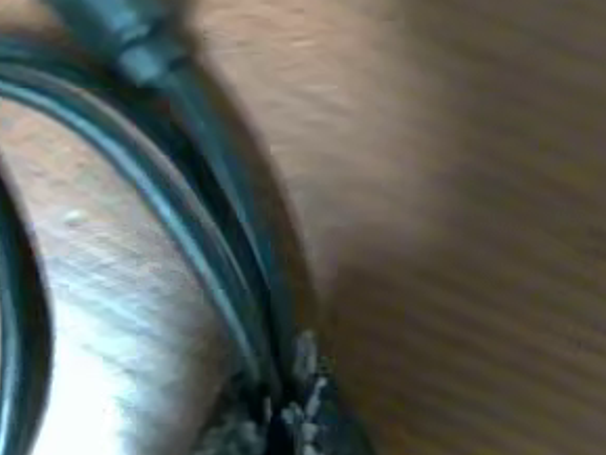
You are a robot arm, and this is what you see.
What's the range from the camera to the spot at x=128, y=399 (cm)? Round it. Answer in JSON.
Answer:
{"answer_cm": 10}
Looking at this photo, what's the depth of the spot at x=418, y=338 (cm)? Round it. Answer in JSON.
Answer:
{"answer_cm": 10}
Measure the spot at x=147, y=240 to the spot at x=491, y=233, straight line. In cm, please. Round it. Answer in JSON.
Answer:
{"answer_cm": 5}
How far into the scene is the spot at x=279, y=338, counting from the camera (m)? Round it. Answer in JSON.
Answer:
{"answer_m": 0.10}
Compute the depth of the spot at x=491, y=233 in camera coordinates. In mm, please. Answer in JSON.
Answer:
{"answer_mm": 103}
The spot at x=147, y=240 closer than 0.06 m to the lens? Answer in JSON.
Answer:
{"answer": false}
